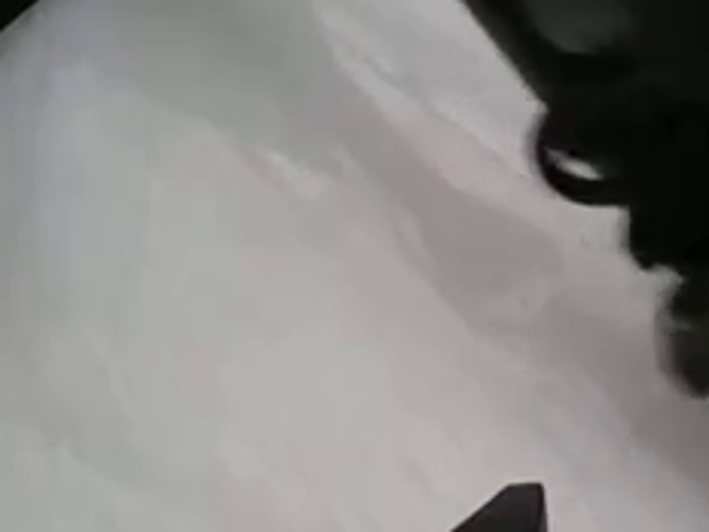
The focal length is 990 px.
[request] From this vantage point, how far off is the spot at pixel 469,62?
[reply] The spot at pixel 469,62 sits about 55.1 cm away.
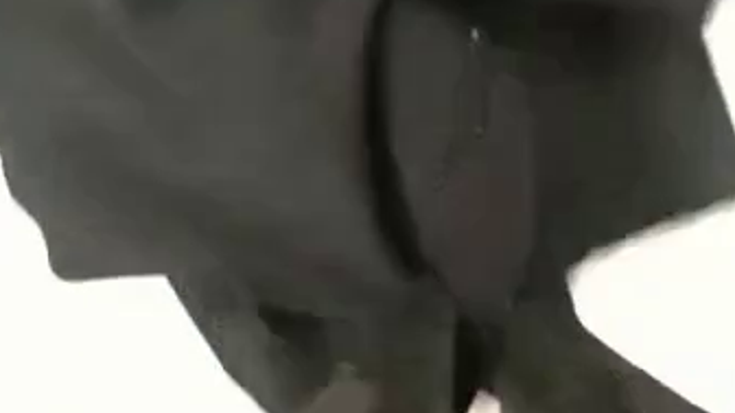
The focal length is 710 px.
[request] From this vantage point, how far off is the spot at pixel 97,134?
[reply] The spot at pixel 97,134 sits about 18.5 cm away.
